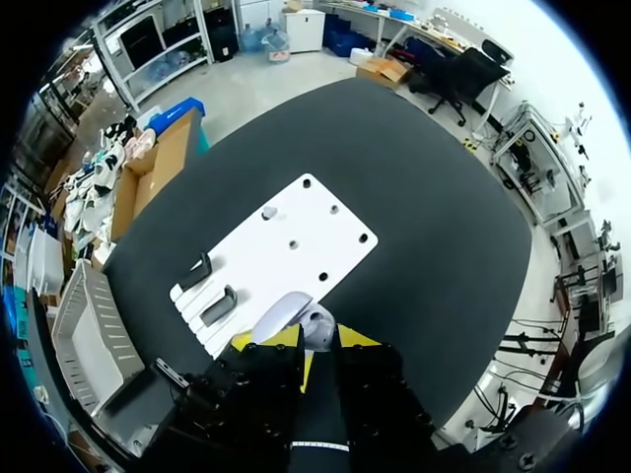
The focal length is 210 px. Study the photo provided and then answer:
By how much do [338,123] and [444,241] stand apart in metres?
0.306

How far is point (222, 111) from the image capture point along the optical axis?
1345mm

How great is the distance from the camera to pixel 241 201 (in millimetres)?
311

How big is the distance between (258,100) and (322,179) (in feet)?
5.426

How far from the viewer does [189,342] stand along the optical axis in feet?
0.815

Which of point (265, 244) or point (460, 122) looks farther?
point (460, 122)

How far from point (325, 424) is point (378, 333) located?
0.549 ft

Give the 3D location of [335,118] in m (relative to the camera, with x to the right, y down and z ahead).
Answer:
(0.033, -0.269, 0.374)

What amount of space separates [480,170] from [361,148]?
12.71 inches

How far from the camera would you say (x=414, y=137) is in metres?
0.378

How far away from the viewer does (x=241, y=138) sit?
0.348 meters

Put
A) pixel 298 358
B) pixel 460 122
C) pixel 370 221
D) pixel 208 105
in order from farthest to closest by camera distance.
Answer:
pixel 460 122, pixel 208 105, pixel 370 221, pixel 298 358

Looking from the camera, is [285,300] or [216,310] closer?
[285,300]

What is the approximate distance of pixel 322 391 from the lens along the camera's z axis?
24.6 cm

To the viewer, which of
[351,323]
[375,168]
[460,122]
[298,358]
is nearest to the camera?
[298,358]

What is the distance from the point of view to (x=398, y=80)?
138.2 cm

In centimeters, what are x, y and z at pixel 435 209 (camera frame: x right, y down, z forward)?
(21.0, -6.9, 33.3)

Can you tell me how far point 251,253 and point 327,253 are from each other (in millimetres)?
107

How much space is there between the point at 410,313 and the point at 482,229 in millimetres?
248

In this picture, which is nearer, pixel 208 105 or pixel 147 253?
pixel 147 253

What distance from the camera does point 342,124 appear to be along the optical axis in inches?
14.56

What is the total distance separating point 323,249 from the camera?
0.956ft

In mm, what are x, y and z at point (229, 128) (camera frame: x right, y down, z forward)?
(-688, -904, 1285)
